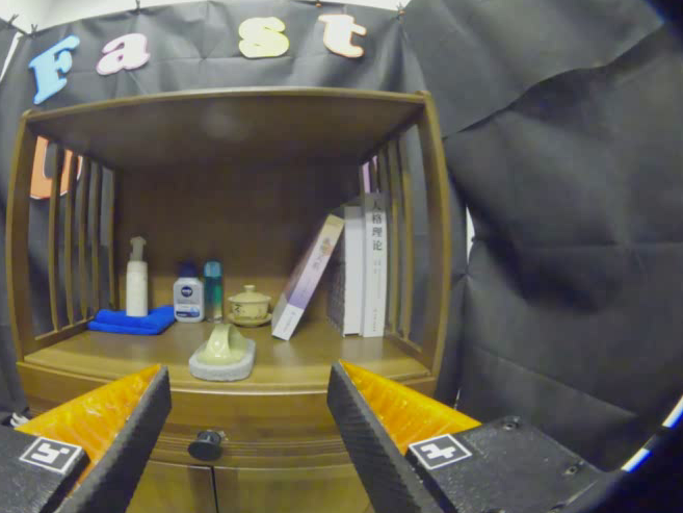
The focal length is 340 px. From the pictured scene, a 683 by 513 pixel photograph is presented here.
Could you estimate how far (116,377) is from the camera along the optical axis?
11.95 inches

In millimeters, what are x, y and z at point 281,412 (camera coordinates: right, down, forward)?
(-55, 202, 334)

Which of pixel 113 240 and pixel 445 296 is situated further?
pixel 113 240

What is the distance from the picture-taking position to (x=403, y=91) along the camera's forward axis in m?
1.10

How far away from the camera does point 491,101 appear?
821mm

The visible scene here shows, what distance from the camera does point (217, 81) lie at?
944 mm

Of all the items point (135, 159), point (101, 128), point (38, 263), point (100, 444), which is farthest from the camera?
point (38, 263)

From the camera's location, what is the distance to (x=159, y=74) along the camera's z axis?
88.2 cm

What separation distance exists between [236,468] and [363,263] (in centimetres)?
39.4

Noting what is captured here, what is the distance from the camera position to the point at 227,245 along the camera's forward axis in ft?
2.14

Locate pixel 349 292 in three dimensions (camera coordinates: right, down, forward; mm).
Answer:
(15, 67, 544)

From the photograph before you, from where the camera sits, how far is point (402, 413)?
0.11m

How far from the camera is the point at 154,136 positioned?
41.6 cm

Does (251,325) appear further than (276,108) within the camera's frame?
Yes

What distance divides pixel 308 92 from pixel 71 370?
0.49m

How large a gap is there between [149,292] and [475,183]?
96.3 cm

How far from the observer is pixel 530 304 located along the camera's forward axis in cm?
81.4

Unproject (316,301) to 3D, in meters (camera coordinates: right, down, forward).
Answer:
(-0.050, 0.107, 0.700)

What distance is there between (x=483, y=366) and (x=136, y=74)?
5.312 feet

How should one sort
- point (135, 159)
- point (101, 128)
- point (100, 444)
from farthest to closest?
point (135, 159), point (101, 128), point (100, 444)

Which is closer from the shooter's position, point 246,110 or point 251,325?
point 246,110

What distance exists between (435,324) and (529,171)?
64.4 cm

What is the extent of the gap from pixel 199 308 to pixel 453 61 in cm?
114.4
